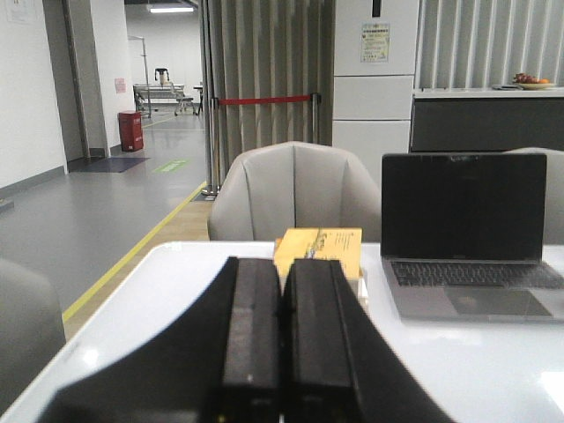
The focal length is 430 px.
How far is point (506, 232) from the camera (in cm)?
82.2
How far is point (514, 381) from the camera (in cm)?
52.3
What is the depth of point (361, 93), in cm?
322.2
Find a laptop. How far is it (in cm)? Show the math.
Location: (463, 215)
Opposite edges: (382, 237), (542, 237)
Size in pixels = 542 - 382 = 160 px
True size ≈ 29.6 cm
Depth = focal length · true size / size in pixels = 430 · 29.6 / 160 = 79.5 cm
